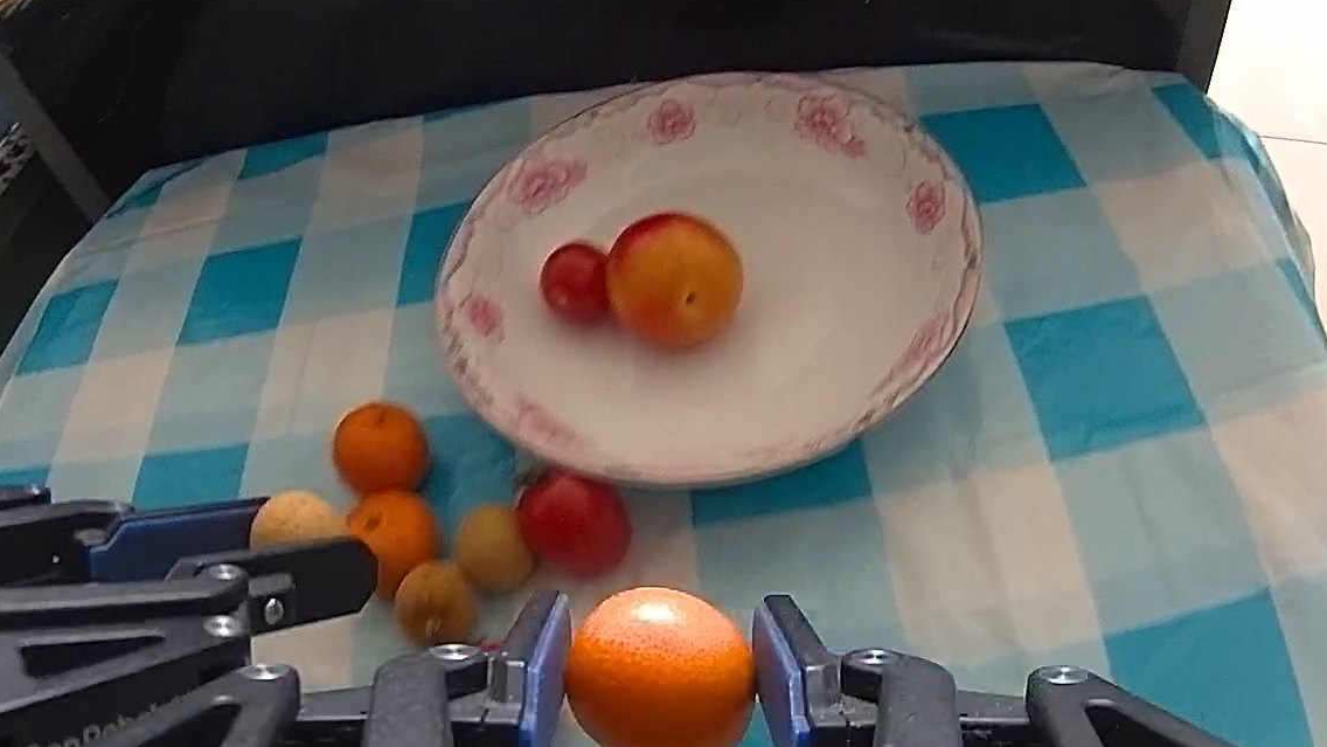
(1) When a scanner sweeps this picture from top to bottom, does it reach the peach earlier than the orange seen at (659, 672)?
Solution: yes
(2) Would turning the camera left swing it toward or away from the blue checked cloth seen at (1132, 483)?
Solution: away from
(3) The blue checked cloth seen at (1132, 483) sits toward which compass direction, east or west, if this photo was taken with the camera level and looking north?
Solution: east
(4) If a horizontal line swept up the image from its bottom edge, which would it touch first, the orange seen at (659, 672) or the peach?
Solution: the orange
